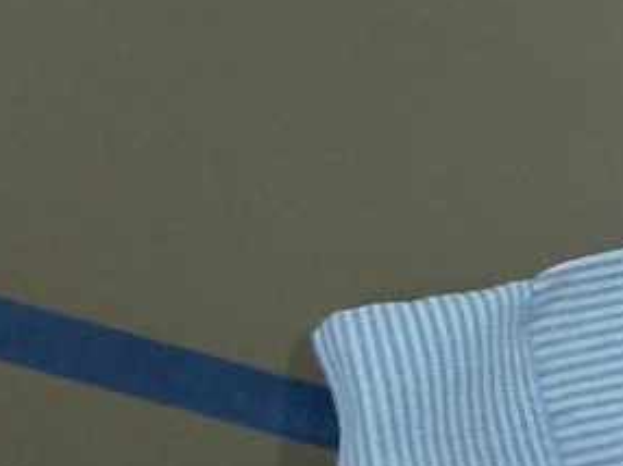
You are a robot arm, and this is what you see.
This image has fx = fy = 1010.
<question>How far is the point at (173, 292) from where the picture was taken?
[1] 18.6 cm
[2] 35.9 cm</question>
<answer>[1]</answer>
<question>How far is the point at (377, 66) from where the picture was taken?
[1] 31.9 cm
[2] 51.0 cm
[3] 81.5 cm
[4] 19.9 cm</question>
<answer>[4]</answer>
<question>How far is the point at (325, 247) from where the picture was taken?
[1] 19.0 cm
[2] 34.7 cm</question>
<answer>[1]</answer>
<question>How far is the point at (168, 144) from where the picture was taken?
[1] 19.2 cm
[2] 9.0 cm</question>
<answer>[1]</answer>
<question>How far is the point at (166, 288) from where the picture was taken?
[1] 72.5 cm
[2] 18.6 cm
[3] 9.4 cm
[4] 36.7 cm</question>
<answer>[2]</answer>
<question>How far is the point at (25, 247) from where the picture was taken?
[1] 3.6 cm
[2] 10.8 cm
[3] 18.6 cm
[4] 6.2 cm</question>
<answer>[3]</answer>
<question>Estimate how far from the lens the point at (382, 366) is.
[1] 17.7 cm
[2] 38.4 cm
[3] 181.5 cm
[4] 83.5 cm</question>
<answer>[1]</answer>
